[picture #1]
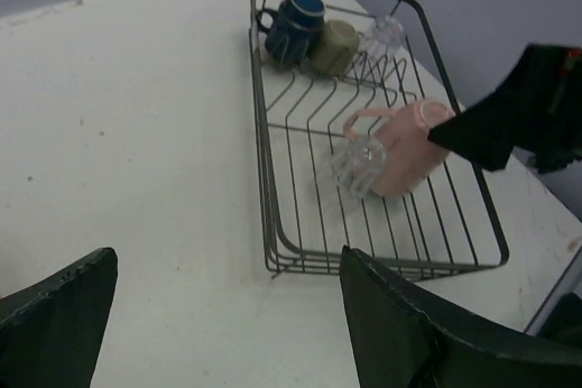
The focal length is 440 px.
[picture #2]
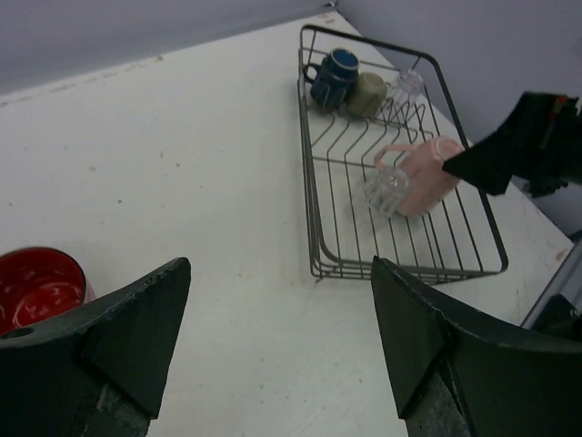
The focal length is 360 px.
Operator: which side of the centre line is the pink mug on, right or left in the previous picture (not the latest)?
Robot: right
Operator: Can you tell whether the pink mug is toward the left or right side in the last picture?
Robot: right
